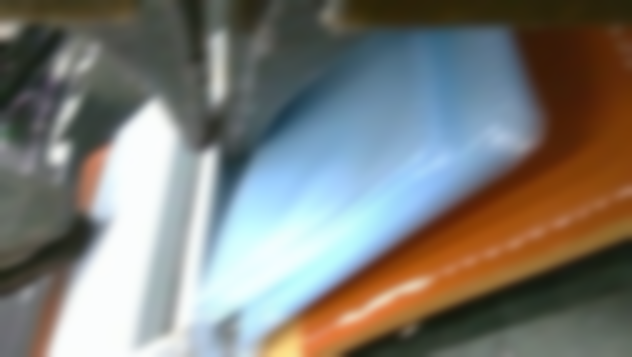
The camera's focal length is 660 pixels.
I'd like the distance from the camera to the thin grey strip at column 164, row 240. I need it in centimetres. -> 14.0 cm
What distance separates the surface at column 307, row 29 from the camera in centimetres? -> 8.2 cm
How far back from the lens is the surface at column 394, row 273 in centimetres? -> 9.7 cm
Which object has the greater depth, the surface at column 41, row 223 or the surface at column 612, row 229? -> the surface at column 41, row 223
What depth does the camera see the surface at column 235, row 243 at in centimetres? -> 11.9 cm
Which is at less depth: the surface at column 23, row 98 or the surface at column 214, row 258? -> the surface at column 214, row 258
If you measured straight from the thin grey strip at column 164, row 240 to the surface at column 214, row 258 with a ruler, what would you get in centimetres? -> 2.3 cm
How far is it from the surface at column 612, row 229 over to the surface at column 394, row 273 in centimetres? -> 2.9 cm
